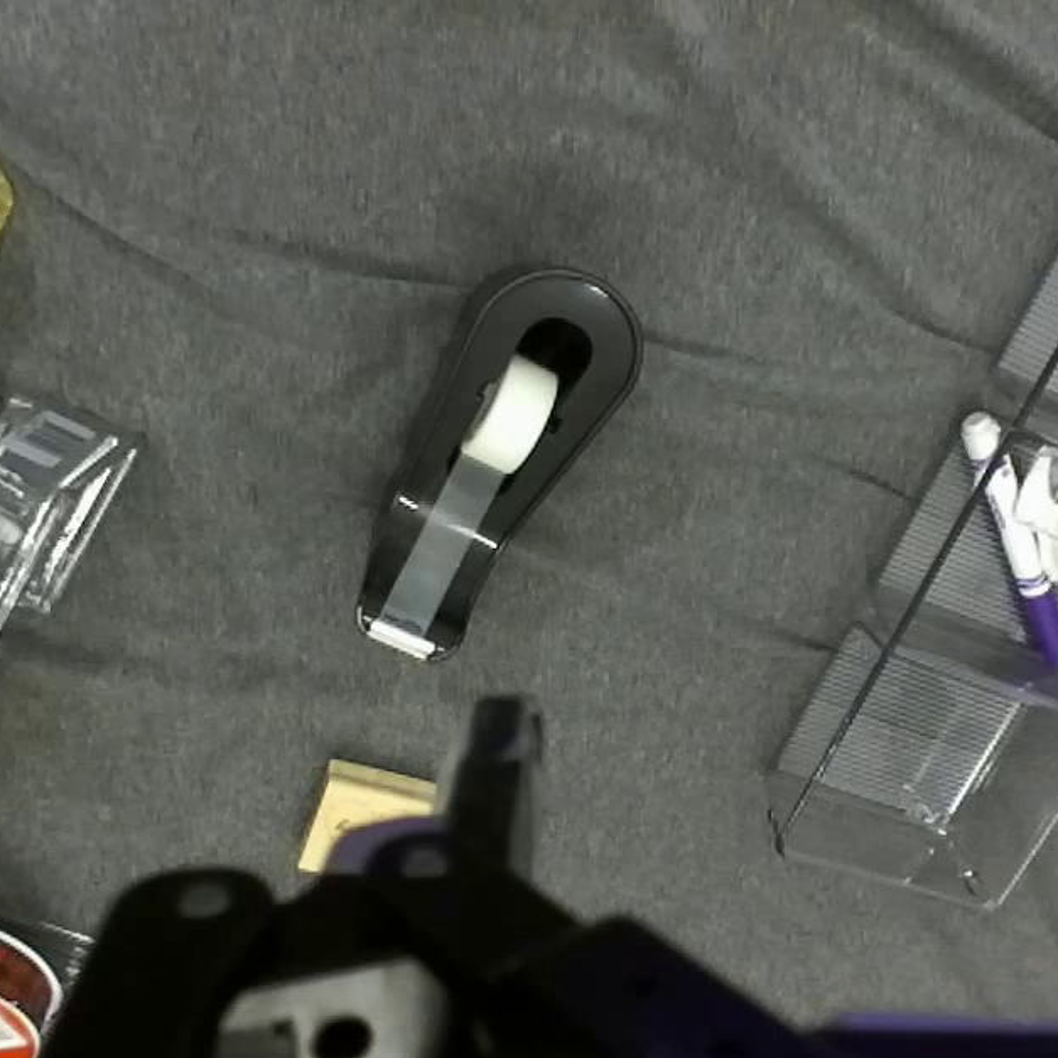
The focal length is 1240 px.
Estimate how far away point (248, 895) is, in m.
0.11
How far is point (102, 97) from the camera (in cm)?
44.5
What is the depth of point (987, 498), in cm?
58.5
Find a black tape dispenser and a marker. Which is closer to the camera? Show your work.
Black tape dispenser: pixel (540, 368), depth ≈ 46.5 cm
Marker: pixel (982, 432), depth ≈ 56.9 cm
Depths: 46.5 < 56.9
Answer: black tape dispenser
